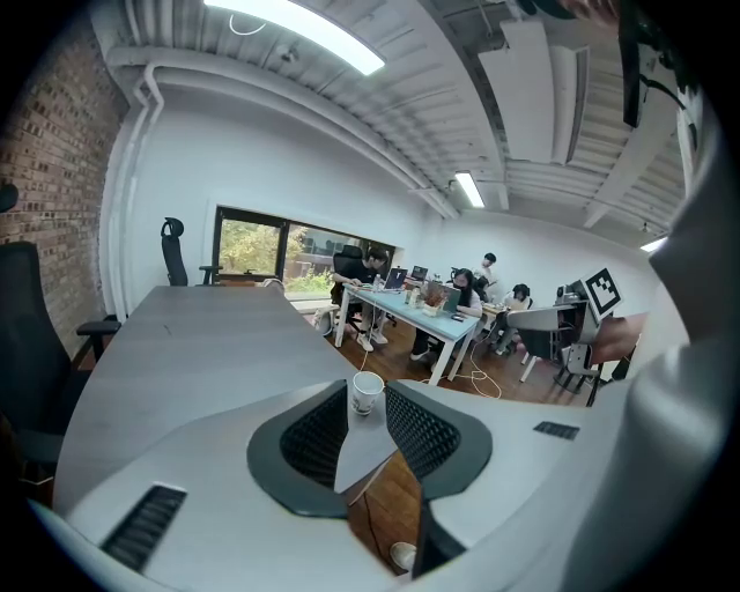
Pick the farther one: the spot at (301, 157) or the spot at (367, 215).
A) the spot at (367, 215) B) the spot at (301, 157)
A)

How far apart are the spot at (348, 201) and the spot at (453, 216) in real space, point to point?
A) 1.09 m B) 2.34 m
B)

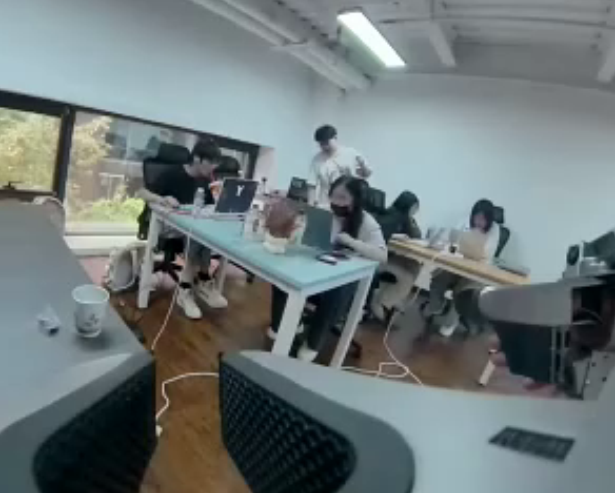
Pick the farther one: the spot at (455, 43) or the spot at (258, 228).
A) the spot at (455, 43) B) the spot at (258, 228)
A)

How far apart are the spot at (409, 144) and the spot at (258, 228) in real space, point to point?
A) 1.80 m B) 2.82 m
B)

